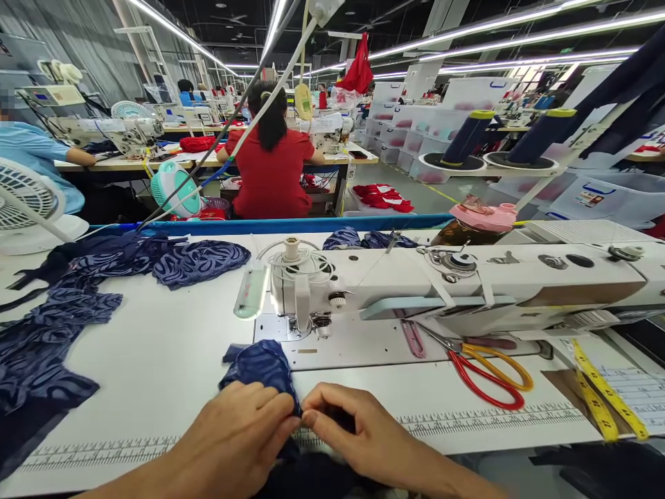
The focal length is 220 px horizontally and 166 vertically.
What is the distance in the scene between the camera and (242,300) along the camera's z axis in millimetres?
208

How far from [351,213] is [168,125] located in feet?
7.419

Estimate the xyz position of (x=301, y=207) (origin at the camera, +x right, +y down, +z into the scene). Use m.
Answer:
(-0.173, -0.298, 1.161)

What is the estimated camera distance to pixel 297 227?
72.6cm

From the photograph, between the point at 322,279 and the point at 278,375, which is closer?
the point at 322,279

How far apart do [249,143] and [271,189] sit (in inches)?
10.04

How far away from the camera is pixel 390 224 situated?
810 millimetres

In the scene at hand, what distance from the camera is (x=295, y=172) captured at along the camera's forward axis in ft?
3.232

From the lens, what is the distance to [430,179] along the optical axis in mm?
3283

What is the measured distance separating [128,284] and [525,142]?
34.02 inches

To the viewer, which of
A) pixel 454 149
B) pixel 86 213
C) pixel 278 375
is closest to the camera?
pixel 278 375

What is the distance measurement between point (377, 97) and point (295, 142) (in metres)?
3.732

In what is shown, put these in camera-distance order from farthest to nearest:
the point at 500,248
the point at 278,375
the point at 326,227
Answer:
the point at 326,227
the point at 500,248
the point at 278,375

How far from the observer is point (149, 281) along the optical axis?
412mm

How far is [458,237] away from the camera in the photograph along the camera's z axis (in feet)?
1.845

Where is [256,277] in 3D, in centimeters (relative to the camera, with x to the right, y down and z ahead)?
(-8.5, 4.1, 23.2)

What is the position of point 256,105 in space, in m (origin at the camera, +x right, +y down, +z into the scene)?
(-0.301, -0.756, 0.816)

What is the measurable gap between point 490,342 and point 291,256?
41.4cm

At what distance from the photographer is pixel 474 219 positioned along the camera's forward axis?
0.486 m

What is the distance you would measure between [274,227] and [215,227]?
0.622 ft

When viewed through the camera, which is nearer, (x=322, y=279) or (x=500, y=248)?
(x=322, y=279)

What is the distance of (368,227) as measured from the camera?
0.805 metres
